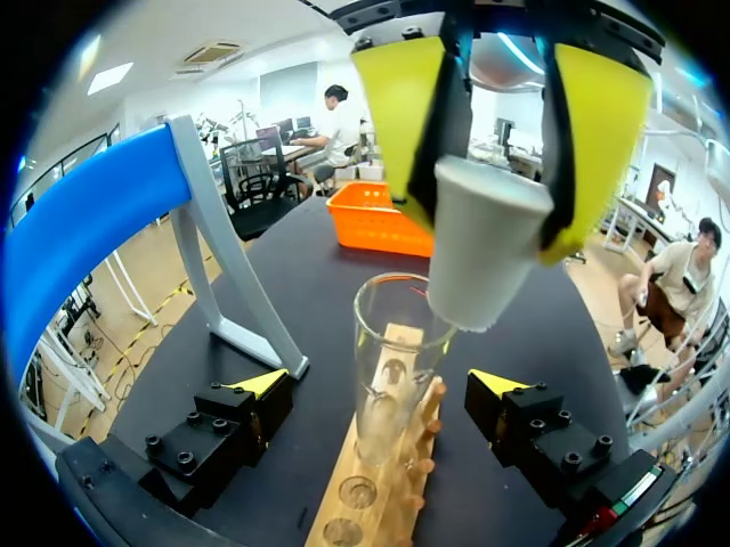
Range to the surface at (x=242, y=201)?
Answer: It's about 138.4 centimeters away.
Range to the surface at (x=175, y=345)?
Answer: It's about 25.4 centimeters away.
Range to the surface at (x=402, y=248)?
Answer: It's about 42.3 centimeters away.
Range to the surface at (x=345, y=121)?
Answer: It's about 194.9 centimeters away.
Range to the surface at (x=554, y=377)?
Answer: It's about 23.2 centimeters away.
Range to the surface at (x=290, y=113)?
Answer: It's about 433.3 centimeters away.
